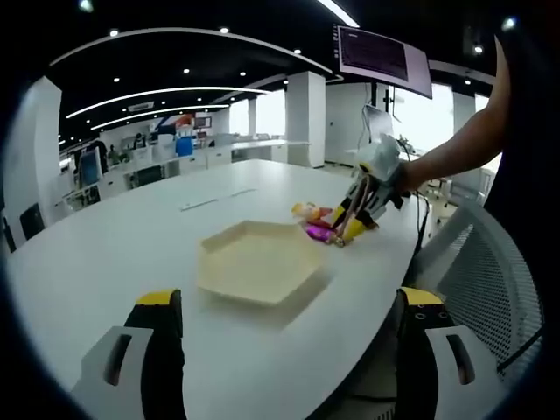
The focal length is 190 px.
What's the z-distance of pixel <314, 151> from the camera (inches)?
177.3
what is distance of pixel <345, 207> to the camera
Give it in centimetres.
35.9
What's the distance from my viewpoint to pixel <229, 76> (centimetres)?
405.2
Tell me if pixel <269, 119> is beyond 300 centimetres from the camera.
yep
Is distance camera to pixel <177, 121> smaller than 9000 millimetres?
yep
